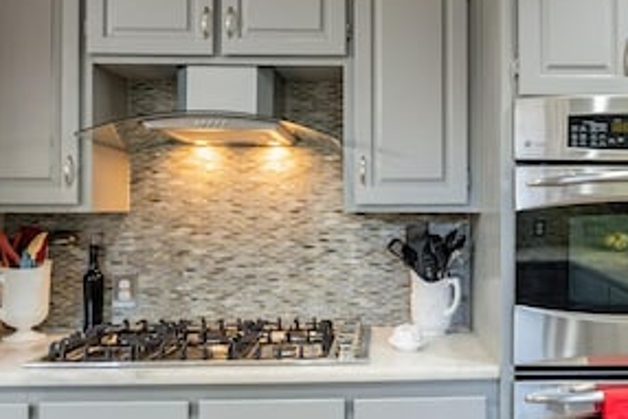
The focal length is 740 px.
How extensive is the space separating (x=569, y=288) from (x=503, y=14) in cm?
79

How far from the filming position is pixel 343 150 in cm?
249

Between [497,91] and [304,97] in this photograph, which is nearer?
[497,91]

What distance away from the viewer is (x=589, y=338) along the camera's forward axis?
2.00 meters

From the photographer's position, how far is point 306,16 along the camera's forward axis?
2463 mm

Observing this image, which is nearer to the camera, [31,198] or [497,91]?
[497,91]

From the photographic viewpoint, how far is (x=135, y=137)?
9.04 ft

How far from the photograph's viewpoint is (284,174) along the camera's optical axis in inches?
110

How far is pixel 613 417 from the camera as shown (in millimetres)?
1945

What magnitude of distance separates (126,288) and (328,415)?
103 cm

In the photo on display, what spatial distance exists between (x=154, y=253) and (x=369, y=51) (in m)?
1.10

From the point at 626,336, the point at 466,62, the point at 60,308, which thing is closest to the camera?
the point at 626,336

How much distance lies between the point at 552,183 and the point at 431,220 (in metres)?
0.80

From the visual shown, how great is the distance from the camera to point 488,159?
225 cm

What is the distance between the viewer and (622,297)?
6.53ft

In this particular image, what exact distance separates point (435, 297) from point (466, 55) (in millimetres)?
826

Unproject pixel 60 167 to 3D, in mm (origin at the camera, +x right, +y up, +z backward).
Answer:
(-814, 138, -2533)

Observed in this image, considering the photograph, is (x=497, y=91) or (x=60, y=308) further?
(x=60, y=308)

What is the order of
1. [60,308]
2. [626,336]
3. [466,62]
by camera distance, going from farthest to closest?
[60,308], [466,62], [626,336]

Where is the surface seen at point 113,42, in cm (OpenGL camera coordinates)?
(-64, 55, -250)

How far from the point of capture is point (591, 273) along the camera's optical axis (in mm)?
1997

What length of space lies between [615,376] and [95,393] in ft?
4.78

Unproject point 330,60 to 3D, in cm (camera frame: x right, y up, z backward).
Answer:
(6, 50, -247)
